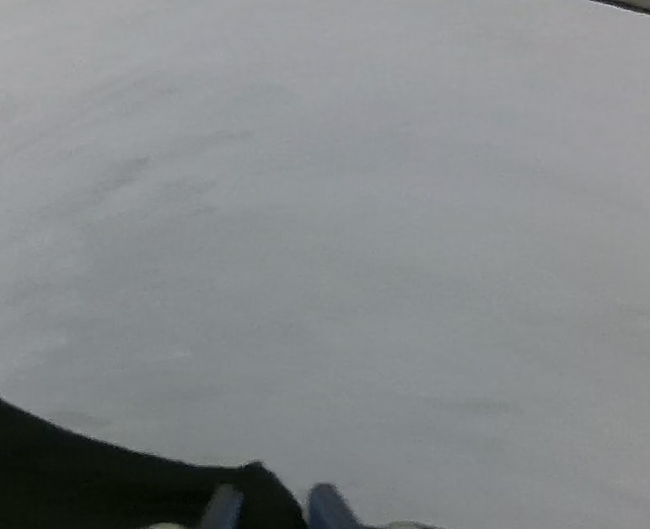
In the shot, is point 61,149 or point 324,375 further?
point 61,149

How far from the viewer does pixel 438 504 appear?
15.8 cm

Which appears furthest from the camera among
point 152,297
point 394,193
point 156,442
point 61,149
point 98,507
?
point 61,149

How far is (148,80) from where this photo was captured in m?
0.405

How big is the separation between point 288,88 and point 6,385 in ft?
0.862

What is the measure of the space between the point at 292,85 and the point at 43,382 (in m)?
0.262

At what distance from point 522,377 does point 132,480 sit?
0.409ft

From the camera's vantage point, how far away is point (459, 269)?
239 millimetres

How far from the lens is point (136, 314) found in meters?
0.217

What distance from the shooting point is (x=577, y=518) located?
15.3cm

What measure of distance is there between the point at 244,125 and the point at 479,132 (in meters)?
0.130

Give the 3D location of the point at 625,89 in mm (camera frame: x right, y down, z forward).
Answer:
(228, -139, 426)

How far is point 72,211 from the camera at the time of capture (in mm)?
272

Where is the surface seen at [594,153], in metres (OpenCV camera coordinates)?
(0.152, -0.066, 0.328)

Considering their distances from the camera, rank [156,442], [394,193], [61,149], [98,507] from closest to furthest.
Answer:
[98,507]
[156,442]
[394,193]
[61,149]

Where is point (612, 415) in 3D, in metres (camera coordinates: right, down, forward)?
(0.093, 0.045, 0.182)

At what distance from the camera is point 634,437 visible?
17.5 centimetres

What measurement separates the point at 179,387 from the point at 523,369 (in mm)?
112

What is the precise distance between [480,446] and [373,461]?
0.106 ft

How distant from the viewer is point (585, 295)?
0.230 m

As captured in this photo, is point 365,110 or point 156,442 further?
point 365,110

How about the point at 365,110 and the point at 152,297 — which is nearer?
the point at 152,297

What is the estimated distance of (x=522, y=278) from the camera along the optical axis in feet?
0.776
